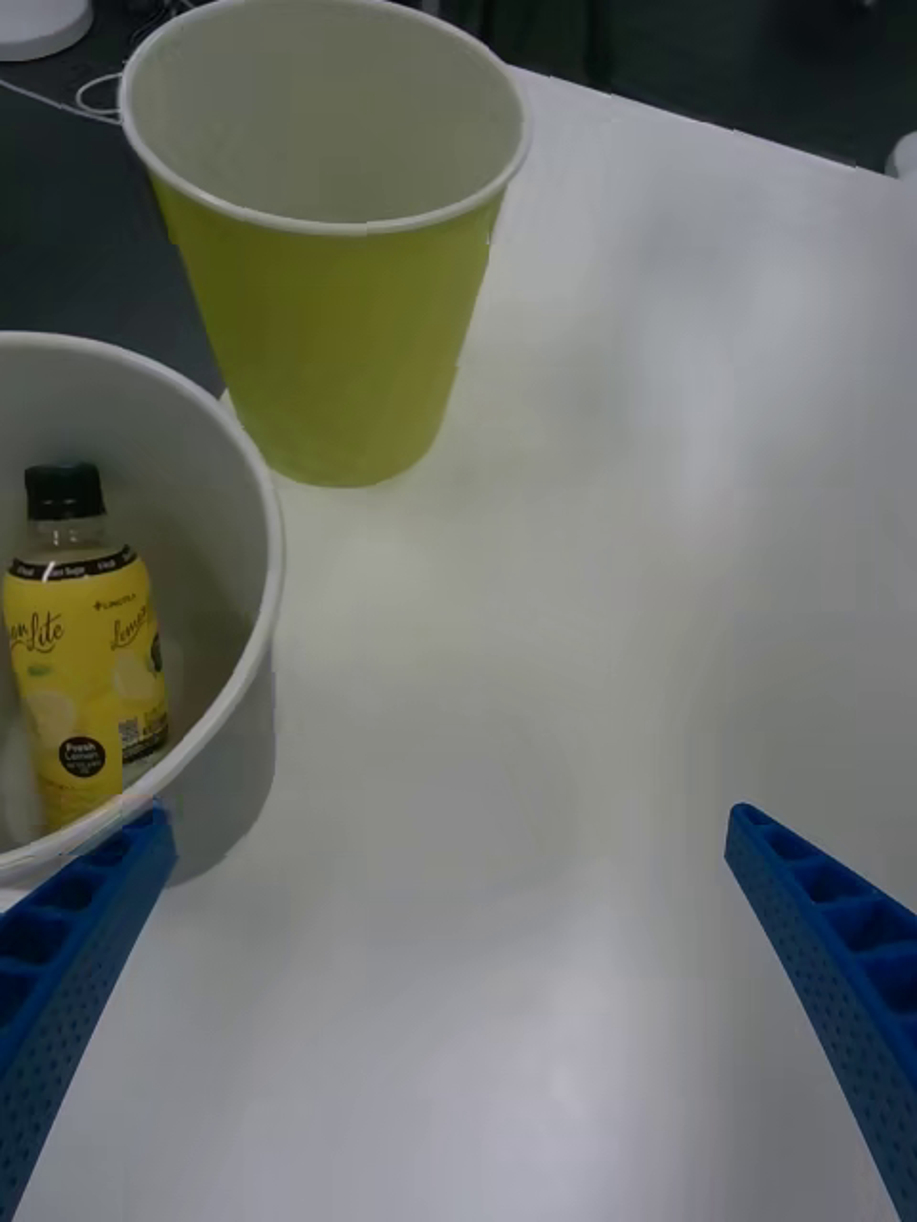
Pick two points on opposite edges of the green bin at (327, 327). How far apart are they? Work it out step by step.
Actual size ≈ 19.4 cm
Edge pixels: (191, 285), (526, 151)
Size in the image = √((526 - 191)² + (285 - 151)²) = 361 px
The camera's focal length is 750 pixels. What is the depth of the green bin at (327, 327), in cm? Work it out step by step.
Depth = focal length × actual size / size in the image = 750 × 19.4 / 361 = 40.3 cm
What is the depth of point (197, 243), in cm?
37.1
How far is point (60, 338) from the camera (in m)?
0.290
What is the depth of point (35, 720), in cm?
34.0
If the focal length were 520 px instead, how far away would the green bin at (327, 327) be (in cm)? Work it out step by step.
Depth = focal length × actual size / size in the image = 520 × 19.4 / 361 = 27.9 cm
